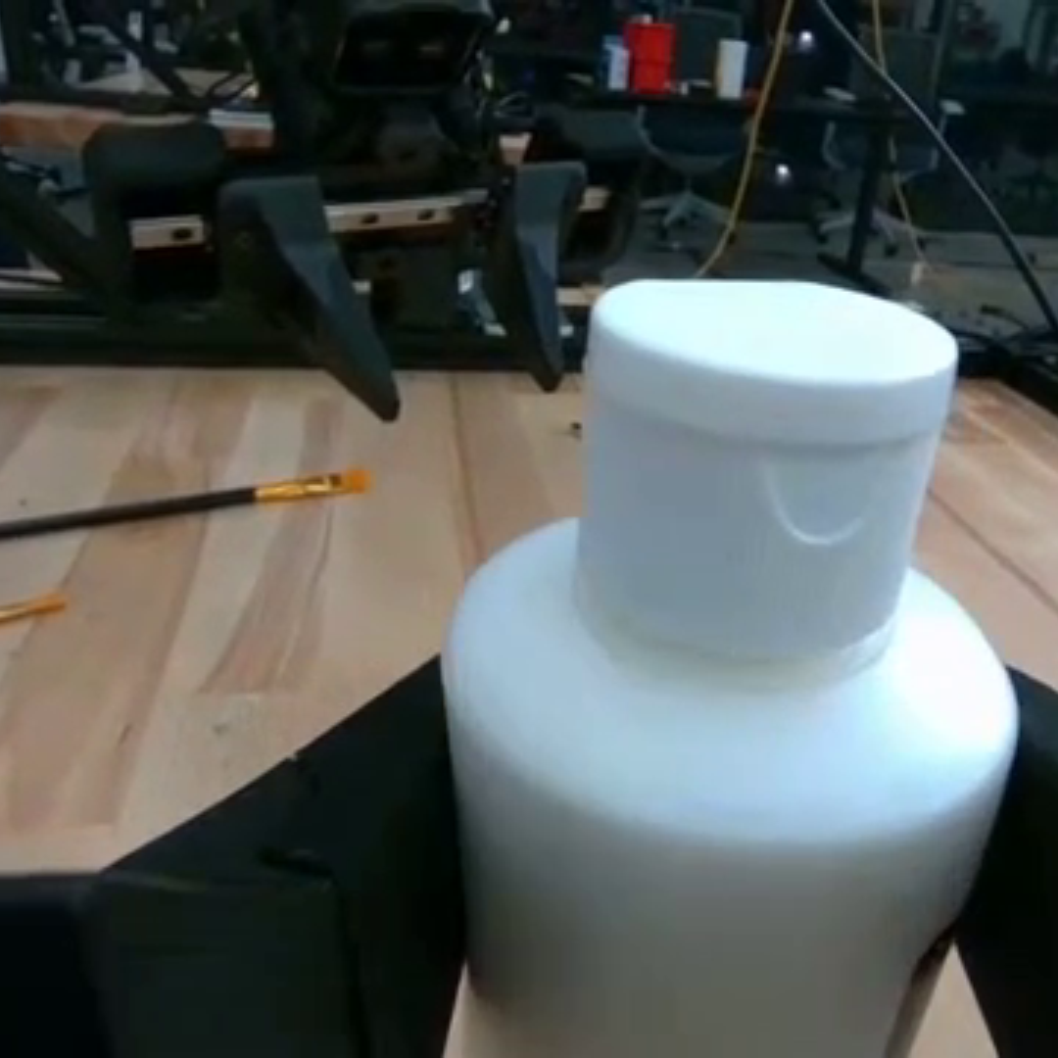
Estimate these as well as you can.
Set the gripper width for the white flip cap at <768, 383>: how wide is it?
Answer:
Around 26 millimetres across.
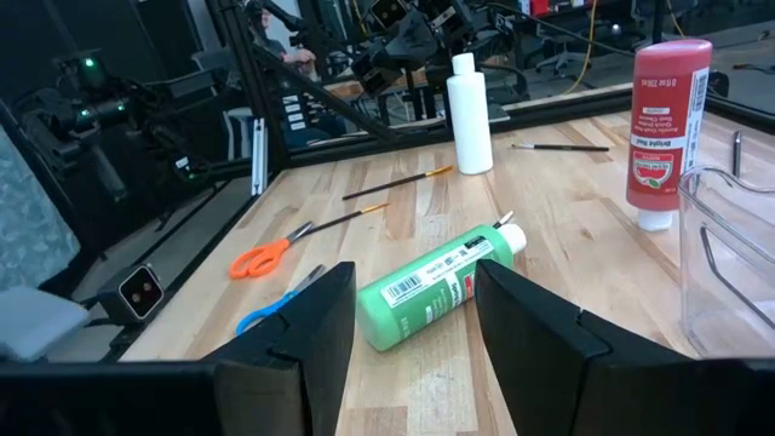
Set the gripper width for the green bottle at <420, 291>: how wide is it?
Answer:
Around 46 millimetres across.
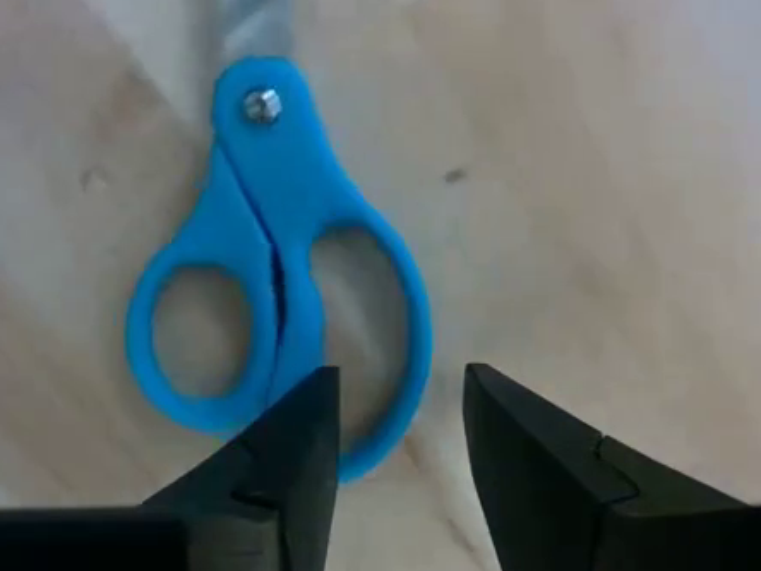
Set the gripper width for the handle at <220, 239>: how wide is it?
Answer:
Around 26 millimetres across.
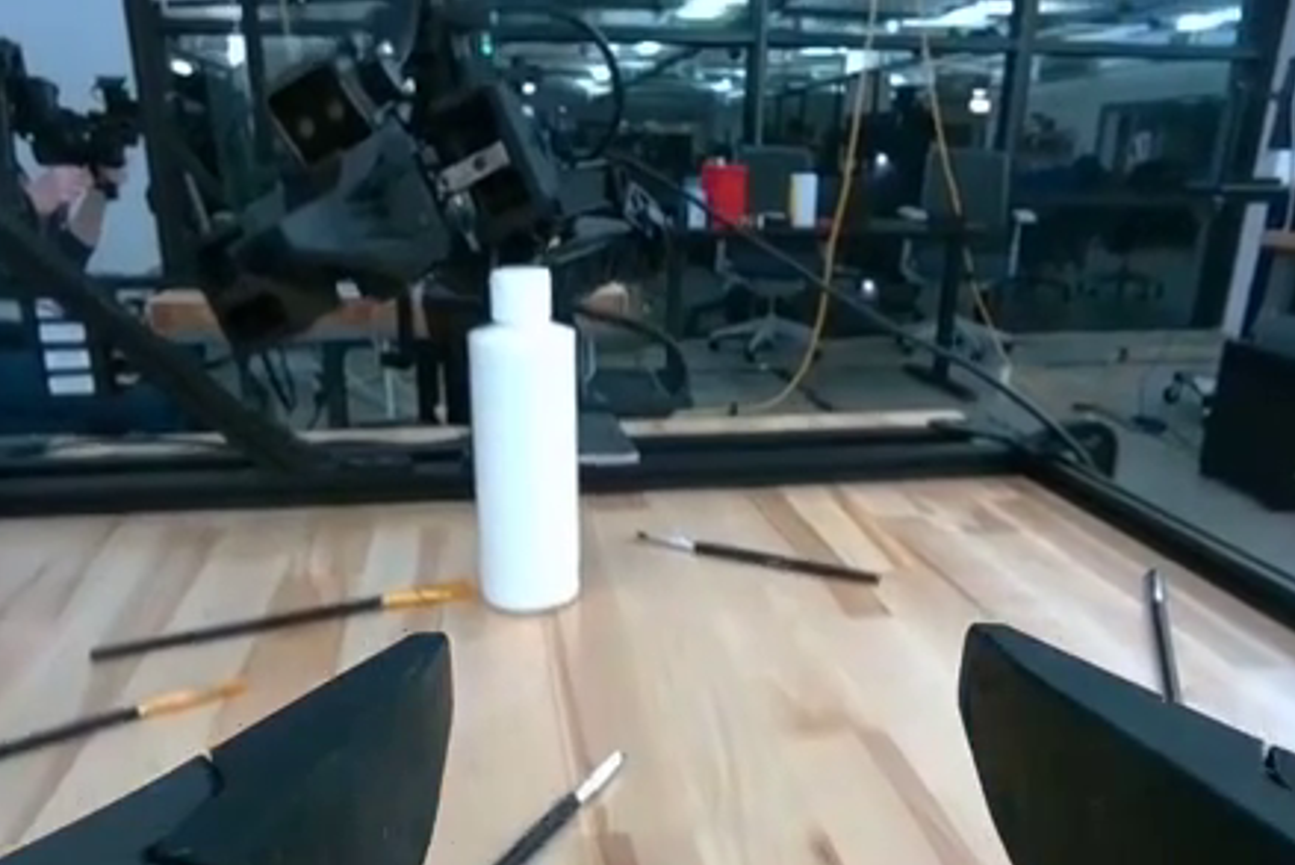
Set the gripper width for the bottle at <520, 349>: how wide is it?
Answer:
Around 48 millimetres across.
